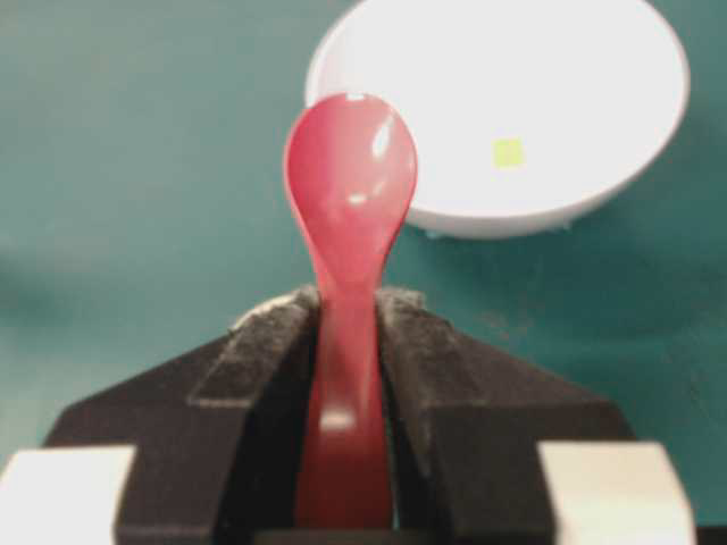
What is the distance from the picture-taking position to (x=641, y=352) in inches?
11.95

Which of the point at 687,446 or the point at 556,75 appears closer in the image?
the point at 687,446

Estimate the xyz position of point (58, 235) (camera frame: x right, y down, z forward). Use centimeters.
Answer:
(-15.4, -2.4, 37.9)

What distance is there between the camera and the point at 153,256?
36.4 centimetres

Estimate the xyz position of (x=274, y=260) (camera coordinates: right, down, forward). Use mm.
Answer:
(-40, -11, 353)

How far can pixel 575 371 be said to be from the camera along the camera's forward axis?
303mm

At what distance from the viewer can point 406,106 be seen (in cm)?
36.0

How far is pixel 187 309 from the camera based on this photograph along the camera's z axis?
34.4 cm

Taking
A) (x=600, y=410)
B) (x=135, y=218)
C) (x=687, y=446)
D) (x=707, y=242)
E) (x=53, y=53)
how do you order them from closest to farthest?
(x=600, y=410) → (x=687, y=446) → (x=707, y=242) → (x=135, y=218) → (x=53, y=53)

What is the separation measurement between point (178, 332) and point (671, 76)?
0.785 ft

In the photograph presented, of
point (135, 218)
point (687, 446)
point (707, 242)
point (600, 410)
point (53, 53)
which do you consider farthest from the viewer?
point (53, 53)

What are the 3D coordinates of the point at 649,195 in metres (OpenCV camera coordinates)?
(0.136, -0.041, 0.346)

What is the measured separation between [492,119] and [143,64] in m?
0.22

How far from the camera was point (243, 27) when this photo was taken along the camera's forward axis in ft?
1.48

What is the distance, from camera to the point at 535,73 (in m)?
0.37

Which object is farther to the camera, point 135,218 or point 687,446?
point 135,218

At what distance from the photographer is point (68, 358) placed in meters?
0.34

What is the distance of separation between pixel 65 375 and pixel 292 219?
5.03 inches

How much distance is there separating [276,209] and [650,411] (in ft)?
0.64

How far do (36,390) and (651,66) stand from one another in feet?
1.00

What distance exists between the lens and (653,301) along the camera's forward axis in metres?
0.32

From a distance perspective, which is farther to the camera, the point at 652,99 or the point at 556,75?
the point at 556,75

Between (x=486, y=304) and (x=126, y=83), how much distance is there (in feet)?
0.85
